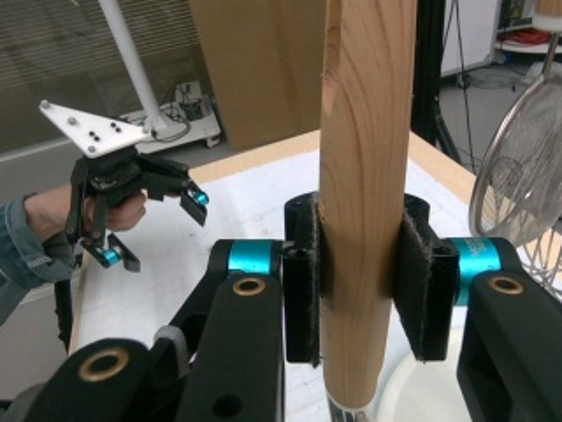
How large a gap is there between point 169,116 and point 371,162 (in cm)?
242.7

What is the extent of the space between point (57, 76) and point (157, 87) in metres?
0.565

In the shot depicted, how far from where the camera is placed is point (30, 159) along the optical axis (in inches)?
99.14

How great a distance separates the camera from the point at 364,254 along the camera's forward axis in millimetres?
88

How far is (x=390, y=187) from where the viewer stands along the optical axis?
8.3 cm

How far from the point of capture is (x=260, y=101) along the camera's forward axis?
199.2 cm

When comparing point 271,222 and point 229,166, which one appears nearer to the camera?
point 271,222

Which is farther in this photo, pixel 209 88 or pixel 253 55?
pixel 209 88

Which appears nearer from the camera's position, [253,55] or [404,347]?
[404,347]

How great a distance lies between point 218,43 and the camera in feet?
5.903

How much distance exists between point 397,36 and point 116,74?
9.031 feet

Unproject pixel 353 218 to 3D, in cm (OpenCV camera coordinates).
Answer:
(1.6, 0.2, 8.5)

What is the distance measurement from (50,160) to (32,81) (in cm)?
46.9

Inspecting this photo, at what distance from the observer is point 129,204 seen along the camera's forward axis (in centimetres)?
44.3

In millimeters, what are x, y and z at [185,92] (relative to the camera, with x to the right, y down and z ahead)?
(-576, -721, 2377)

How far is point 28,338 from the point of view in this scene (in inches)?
52.81

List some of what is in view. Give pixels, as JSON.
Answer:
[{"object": "flat mesh skimmer", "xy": [533, 167]}]

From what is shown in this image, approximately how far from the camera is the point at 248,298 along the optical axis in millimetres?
66
